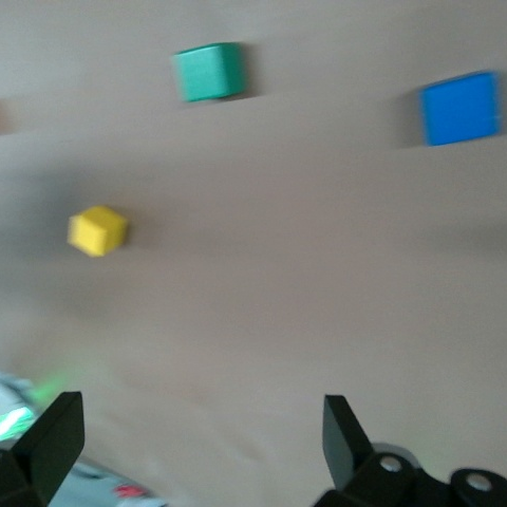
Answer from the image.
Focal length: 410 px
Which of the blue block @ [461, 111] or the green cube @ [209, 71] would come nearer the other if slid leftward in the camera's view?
The blue block

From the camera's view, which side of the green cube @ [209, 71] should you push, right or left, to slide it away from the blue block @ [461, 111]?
Right

